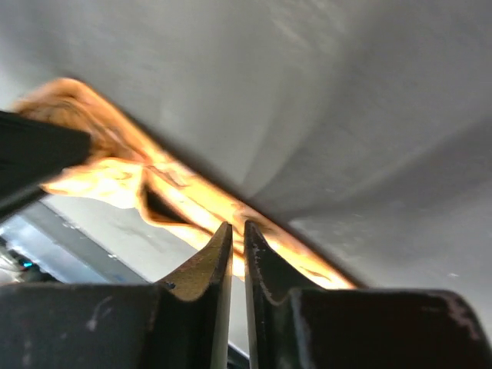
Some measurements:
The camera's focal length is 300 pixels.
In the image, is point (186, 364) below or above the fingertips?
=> below
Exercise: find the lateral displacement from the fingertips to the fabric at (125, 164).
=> left 2.2 inches
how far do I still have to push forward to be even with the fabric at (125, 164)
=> roughly 1.0 inches
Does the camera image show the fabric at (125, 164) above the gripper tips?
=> yes
